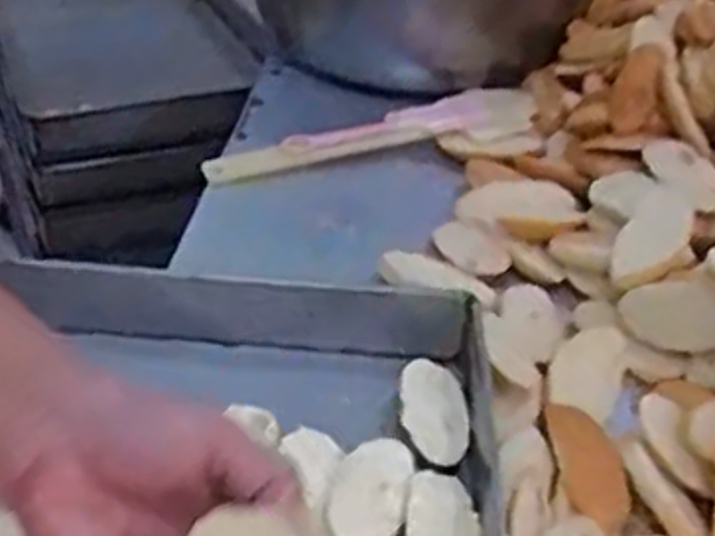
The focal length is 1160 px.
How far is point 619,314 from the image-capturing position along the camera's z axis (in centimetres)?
81.1

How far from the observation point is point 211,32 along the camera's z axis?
2072mm

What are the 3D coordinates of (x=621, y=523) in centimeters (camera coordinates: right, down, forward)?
(14.9, 14.4, 67.0)

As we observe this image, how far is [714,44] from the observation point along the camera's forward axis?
1.00 metres

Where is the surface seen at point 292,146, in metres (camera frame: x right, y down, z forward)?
(-0.057, -0.105, 1.006)

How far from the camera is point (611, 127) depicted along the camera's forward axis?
965 mm

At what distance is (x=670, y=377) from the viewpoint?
780 mm

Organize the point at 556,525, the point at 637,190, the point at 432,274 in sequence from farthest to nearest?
the point at 637,190
the point at 432,274
the point at 556,525

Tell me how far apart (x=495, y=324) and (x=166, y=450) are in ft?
1.38

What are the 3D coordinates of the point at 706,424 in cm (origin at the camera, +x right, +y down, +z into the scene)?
(19.8, 9.0, 68.3)

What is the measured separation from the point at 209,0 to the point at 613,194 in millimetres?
1349

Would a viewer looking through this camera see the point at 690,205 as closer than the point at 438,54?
Yes

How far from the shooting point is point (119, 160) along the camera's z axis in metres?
1.68

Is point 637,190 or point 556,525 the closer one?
point 556,525

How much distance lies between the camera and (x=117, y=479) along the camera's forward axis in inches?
16.42

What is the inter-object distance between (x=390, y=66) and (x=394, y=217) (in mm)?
243

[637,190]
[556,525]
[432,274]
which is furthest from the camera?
[637,190]

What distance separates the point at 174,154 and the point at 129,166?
0.07 meters

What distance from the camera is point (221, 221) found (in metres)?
0.93

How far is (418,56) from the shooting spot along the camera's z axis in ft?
3.66

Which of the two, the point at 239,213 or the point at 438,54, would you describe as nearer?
the point at 239,213

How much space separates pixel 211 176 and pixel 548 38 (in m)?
0.37

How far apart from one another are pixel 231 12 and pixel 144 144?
1.422 feet
